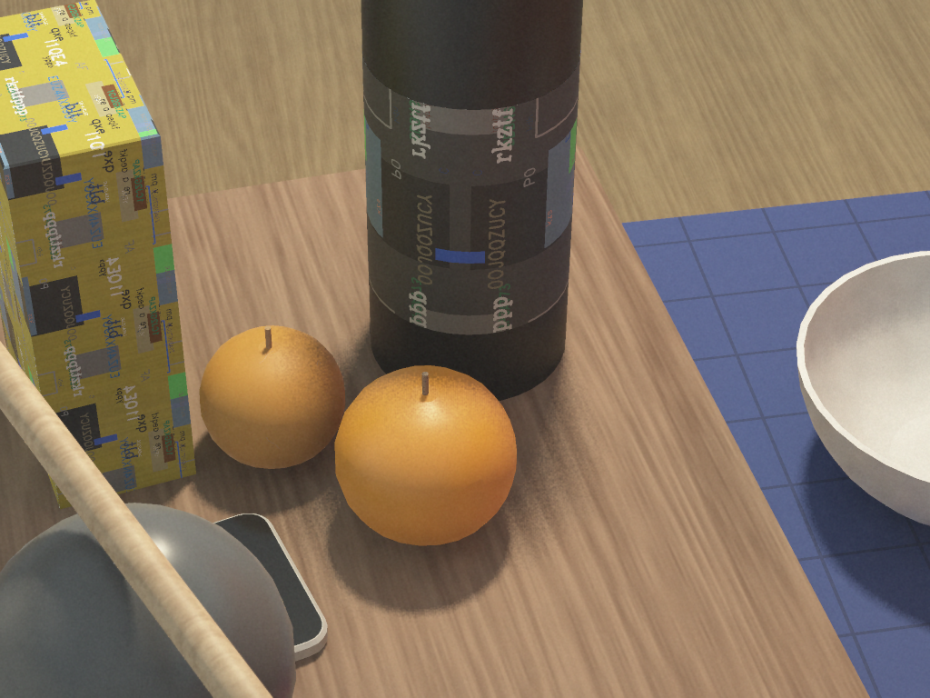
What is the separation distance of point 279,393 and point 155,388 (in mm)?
49

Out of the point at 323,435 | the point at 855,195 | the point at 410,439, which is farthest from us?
the point at 855,195

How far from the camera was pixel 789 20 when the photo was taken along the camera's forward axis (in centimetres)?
237.0

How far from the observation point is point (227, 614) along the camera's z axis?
1.443ft

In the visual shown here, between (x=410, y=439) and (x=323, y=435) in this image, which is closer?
(x=410, y=439)

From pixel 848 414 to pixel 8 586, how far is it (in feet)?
1.734

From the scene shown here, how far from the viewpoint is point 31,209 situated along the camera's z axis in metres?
0.775

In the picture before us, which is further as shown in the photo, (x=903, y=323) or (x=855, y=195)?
(x=855, y=195)

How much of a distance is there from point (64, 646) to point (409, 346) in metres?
0.492

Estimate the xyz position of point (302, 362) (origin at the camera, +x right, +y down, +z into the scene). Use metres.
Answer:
(-0.066, 0.005, 0.865)

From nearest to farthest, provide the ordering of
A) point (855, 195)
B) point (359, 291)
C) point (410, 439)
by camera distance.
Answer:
point (410, 439) → point (359, 291) → point (855, 195)

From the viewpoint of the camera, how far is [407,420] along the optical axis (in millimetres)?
822

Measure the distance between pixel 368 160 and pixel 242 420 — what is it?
4.69 inches

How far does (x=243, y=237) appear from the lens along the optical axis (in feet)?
3.318

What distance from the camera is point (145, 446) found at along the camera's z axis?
0.870 metres

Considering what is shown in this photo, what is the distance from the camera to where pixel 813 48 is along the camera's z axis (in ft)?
7.637

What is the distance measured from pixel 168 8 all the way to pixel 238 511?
1.586 meters

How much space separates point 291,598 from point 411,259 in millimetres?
151

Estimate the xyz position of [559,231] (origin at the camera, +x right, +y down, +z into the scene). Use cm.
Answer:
(4.0, -4.9, 88.9)

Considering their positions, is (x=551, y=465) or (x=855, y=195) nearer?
(x=551, y=465)

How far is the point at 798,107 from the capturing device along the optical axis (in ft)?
7.359

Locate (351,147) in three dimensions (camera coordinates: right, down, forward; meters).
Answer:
(-0.117, -0.207, 2.183)

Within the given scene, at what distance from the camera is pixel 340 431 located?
843 mm
